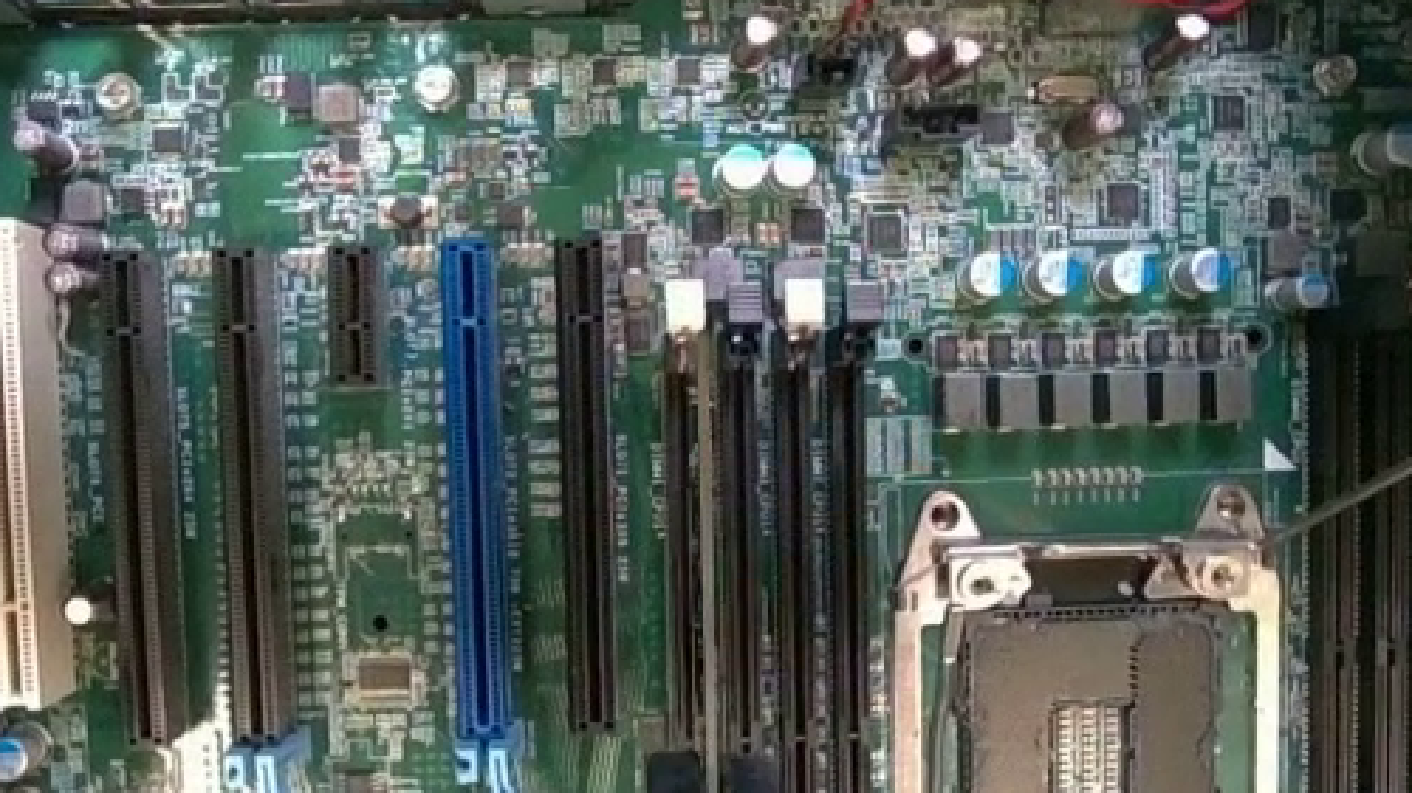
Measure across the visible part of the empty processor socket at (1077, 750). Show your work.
Real span ≈ 5.0 cm
Edges: (964, 750), (1212, 750)
Span in the image = 1212 - 964 = 248 px
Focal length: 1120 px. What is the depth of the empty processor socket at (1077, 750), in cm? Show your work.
Depth = focal length * real span / span in the image = 1120 * 5.0 / 248 = 22.6 cm
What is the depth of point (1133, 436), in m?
0.214
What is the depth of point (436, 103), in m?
0.206
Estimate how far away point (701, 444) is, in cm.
20.7
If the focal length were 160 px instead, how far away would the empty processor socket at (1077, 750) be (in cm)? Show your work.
Depth = focal length * real span / span in the image = 160 * 5.0 / 248 = 3.2 cm
